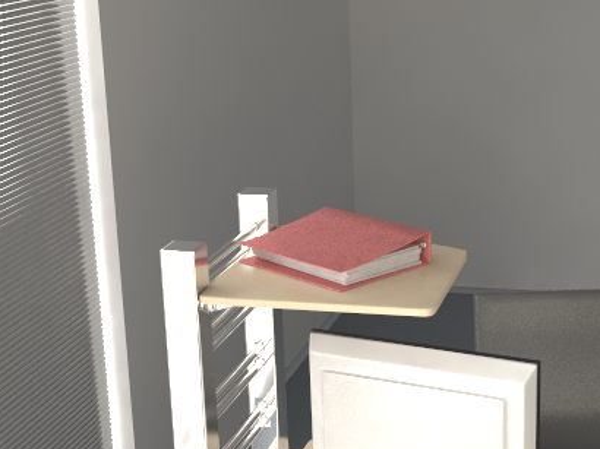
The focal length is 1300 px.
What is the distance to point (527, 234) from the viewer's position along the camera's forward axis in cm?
705

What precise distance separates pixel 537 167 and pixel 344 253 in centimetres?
447

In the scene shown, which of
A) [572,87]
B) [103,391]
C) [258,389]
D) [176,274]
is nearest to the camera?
[176,274]

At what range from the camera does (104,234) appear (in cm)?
426

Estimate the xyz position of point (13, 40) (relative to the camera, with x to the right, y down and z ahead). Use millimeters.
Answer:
(-811, -522, 3709)

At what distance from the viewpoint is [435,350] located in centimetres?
269

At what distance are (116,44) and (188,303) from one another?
182 centimetres

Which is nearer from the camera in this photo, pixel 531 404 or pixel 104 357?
pixel 531 404

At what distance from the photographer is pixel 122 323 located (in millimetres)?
4334

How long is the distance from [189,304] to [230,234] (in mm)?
2734

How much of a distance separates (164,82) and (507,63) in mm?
2766

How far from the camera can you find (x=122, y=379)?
4.39 m

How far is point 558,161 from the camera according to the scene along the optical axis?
6.90m

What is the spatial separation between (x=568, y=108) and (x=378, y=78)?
40.7 inches

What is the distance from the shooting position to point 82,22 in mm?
4091

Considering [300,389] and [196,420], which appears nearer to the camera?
[196,420]

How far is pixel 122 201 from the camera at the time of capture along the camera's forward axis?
14.0 feet

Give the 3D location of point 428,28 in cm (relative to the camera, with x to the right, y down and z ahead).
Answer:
(68, -104, 692)

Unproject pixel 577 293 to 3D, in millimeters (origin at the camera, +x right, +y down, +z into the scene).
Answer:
(825, 205, 3841)

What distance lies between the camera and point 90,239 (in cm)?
422

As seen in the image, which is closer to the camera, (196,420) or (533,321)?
(196,420)

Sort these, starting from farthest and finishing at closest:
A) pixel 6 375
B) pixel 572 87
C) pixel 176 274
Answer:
pixel 572 87 → pixel 6 375 → pixel 176 274

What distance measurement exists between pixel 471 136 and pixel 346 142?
68cm
